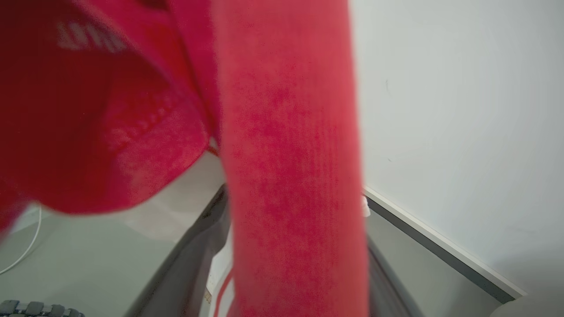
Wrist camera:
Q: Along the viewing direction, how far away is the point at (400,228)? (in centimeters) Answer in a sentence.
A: The range from the camera to the point at (400,228) is 63.0 cm.
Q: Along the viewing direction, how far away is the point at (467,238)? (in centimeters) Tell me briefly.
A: The depth of the point at (467,238) is 51.5 cm.
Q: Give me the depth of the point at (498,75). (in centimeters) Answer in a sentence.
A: The estimated depth of the point at (498,75) from the camera is 33.5 cm.
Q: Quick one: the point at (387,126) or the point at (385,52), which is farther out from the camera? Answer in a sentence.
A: Of the point at (385,52) and the point at (387,126), the one farther from the camera is the point at (387,126).
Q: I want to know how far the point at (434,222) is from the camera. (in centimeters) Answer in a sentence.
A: The estimated depth of the point at (434,222) from the camera is 56.9 cm.
